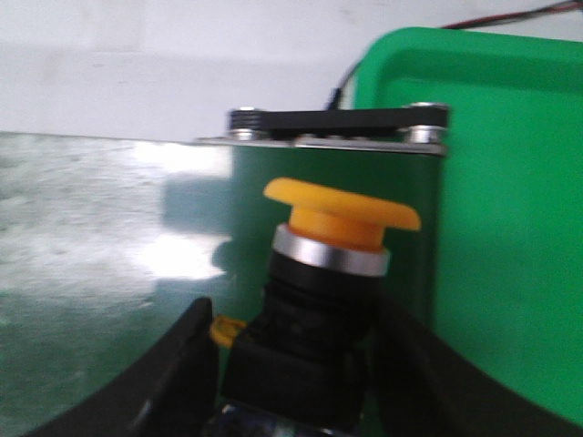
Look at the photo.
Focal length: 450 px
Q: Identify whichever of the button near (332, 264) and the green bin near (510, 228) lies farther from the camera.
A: the green bin
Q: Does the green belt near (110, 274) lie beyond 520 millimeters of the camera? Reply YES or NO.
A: NO
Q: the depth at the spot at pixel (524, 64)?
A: 288 millimeters
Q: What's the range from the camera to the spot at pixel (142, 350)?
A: 210 millimeters
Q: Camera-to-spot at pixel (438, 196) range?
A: 232 millimeters
